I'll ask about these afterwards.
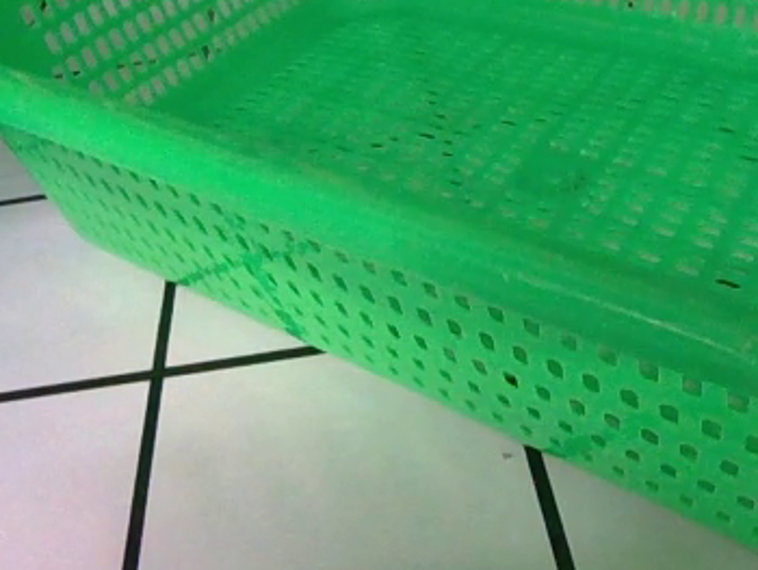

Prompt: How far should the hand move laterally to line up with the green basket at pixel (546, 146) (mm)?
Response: right 60

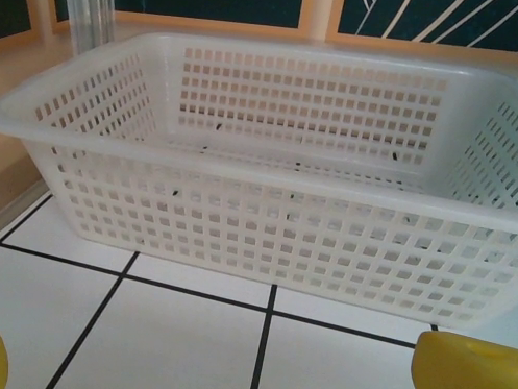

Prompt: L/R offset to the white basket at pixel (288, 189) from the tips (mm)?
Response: right 37

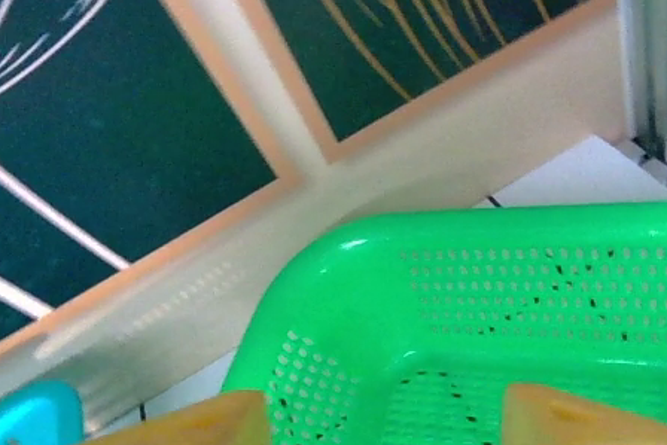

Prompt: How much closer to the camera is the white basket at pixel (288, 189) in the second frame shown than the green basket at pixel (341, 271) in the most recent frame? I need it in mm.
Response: 137

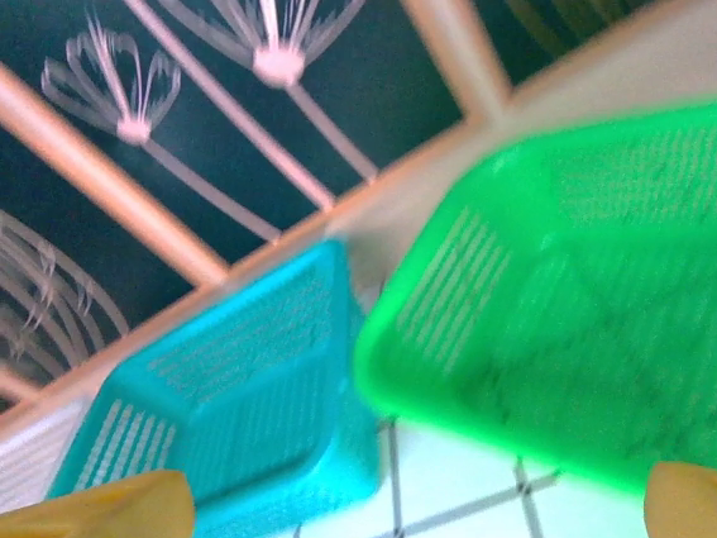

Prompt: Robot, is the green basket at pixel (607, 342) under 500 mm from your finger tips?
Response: yes

